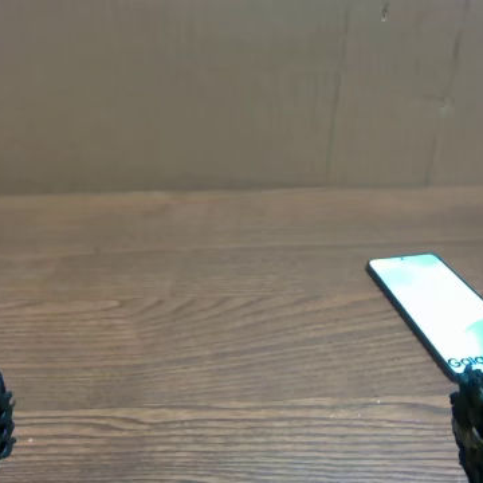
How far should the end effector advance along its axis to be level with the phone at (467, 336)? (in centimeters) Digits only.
20.4

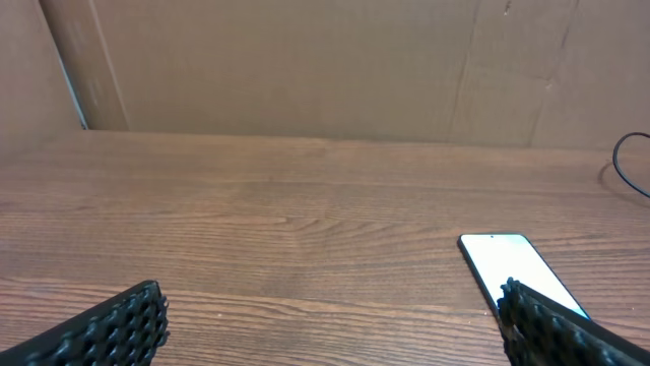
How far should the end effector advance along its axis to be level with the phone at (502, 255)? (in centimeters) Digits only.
20.1

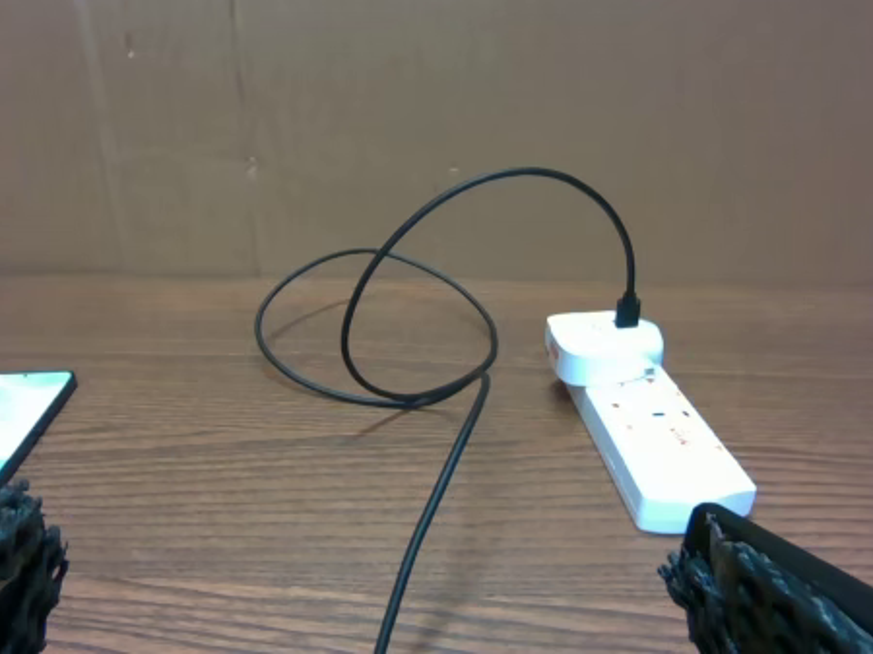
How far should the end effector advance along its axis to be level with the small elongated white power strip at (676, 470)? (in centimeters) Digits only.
19.7

